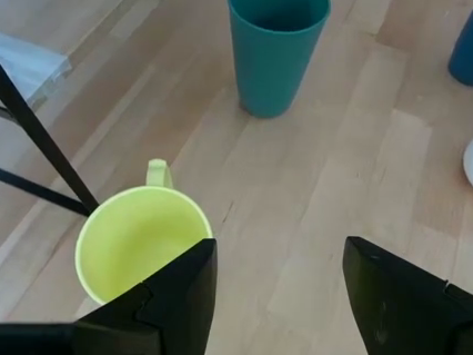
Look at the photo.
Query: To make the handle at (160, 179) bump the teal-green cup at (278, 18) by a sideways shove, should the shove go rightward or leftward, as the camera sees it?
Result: rightward
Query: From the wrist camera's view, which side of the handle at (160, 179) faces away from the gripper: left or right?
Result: left
